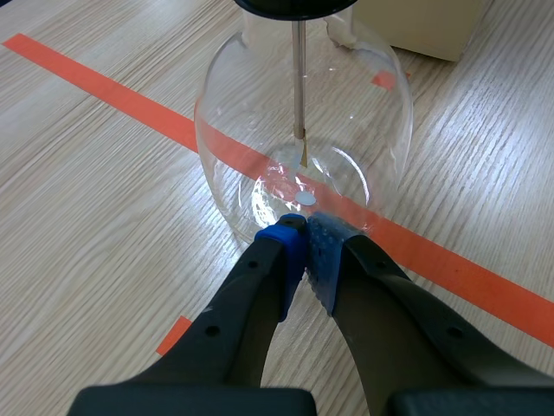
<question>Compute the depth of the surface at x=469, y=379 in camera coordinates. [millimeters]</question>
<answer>55 mm</answer>
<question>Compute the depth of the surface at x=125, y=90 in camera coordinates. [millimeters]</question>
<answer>261 mm</answer>
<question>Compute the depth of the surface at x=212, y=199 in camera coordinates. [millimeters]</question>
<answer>204 mm</answer>
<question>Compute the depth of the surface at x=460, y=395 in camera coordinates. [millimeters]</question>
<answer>44 mm</answer>
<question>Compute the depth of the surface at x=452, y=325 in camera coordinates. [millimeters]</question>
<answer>67 mm</answer>
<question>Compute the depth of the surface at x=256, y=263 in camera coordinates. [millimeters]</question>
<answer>92 mm</answer>
